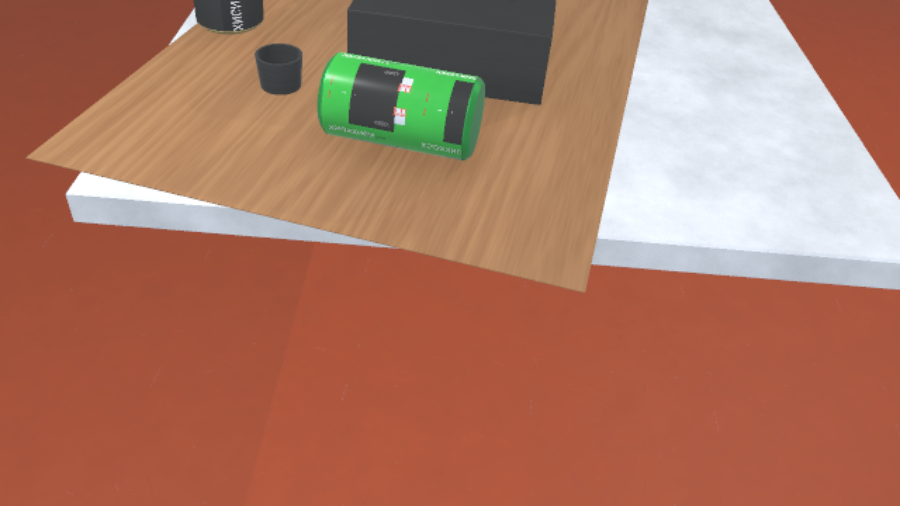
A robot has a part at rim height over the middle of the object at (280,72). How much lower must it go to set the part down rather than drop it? 3 cm
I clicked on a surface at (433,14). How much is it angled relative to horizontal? 2 deg
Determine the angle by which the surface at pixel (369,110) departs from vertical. 18 deg
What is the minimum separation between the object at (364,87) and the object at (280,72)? 5 cm
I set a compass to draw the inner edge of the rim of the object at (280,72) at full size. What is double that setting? 4 cm
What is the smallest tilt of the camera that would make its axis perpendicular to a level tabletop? 49 deg
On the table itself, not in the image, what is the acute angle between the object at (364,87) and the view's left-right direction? 13 deg
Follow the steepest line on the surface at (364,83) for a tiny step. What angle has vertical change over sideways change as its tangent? 38 deg
